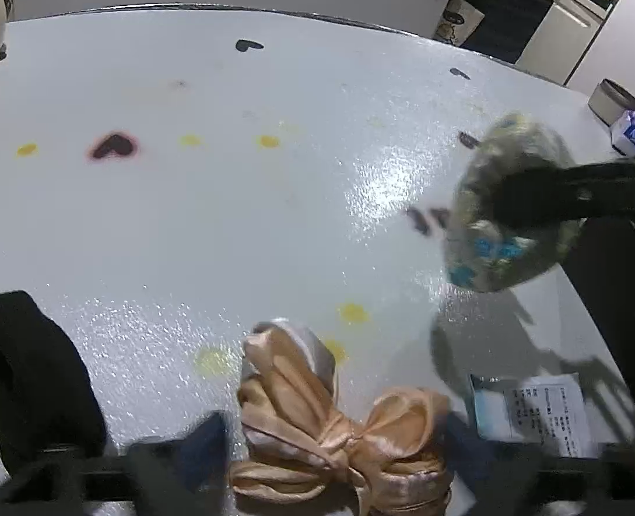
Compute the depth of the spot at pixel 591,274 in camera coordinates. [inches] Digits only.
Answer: 10.6
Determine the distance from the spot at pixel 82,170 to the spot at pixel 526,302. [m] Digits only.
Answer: 0.289
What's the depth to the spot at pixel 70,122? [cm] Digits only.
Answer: 26.1
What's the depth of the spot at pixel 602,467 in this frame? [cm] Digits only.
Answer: 7.2
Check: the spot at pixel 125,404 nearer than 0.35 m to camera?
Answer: Yes.
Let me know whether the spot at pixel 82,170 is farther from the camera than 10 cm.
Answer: Yes.
